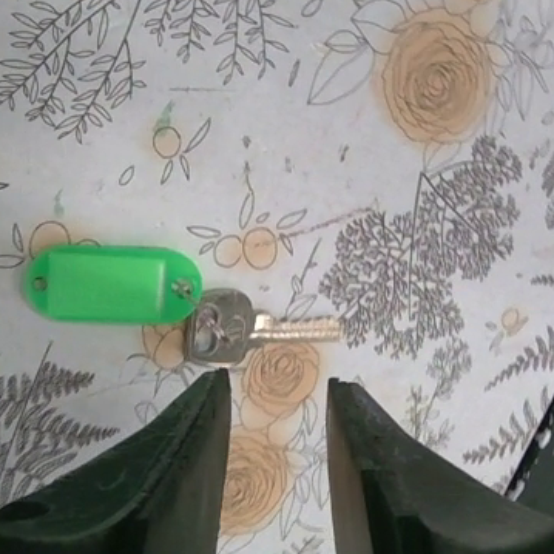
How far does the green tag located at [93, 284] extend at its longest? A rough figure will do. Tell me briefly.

Roughly 2 inches.

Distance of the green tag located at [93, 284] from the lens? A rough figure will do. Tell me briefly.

Close to 7 inches.

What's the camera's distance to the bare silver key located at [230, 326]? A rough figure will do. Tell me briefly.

Around 8 inches.

